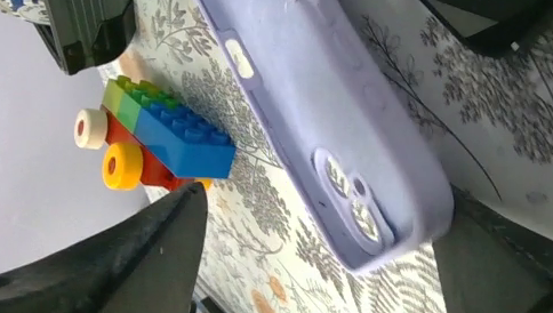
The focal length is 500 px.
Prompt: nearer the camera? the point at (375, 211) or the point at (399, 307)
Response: The point at (375, 211)

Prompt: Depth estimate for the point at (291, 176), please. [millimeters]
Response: 183 mm

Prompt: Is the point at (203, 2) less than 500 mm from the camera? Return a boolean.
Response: True

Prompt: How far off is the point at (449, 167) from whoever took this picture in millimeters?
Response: 141 mm

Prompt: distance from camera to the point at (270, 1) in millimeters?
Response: 156 mm

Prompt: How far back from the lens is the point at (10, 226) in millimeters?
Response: 616 mm

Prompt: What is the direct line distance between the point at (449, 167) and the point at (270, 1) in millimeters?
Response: 76 mm

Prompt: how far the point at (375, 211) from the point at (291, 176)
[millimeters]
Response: 46 mm

